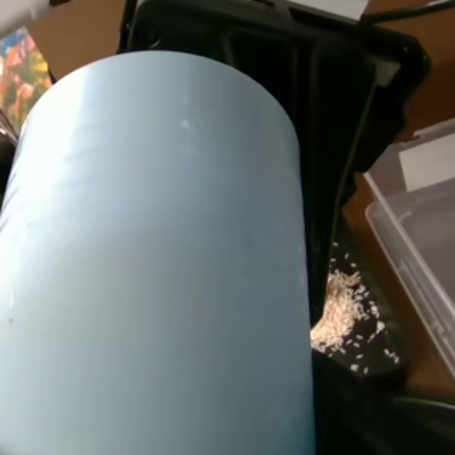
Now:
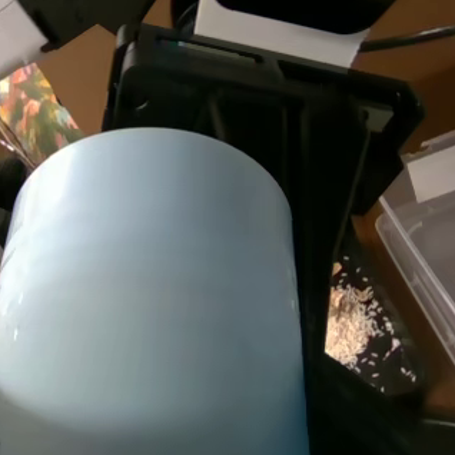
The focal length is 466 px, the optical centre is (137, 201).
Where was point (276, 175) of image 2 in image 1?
[286, 112]
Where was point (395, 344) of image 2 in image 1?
[380, 327]
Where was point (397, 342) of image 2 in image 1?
[381, 325]
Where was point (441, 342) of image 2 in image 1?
[425, 326]
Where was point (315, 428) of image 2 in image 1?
on the gripper
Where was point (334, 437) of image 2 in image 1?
on the gripper
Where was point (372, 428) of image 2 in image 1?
on the gripper
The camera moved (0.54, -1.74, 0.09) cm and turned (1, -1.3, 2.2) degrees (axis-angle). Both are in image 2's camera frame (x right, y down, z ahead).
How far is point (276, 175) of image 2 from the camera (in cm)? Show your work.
Match in image 1: (286, 112)
Lens distortion: small
Without the rotation = (286, 112) rotated by (-1, 1.3, -2.2) degrees = (294, 114)
Disparity in y = 114 - 175 = -61 px
Pixels from centre = 114 - 201 = -87 px
Depth = (focal length * move down - pixels from centre * move ahead) / disparity = (466 * (-1.74) - (-87) * 0.09) / (-61) = (-810.84 - (-7.83)) / (-61) = -803.01 / (-61) = 13.2 cm
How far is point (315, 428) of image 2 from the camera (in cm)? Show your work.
Match in image 1: it moves with the camera, so can't triangulate
Estimated depth ≈ 8.4 cm
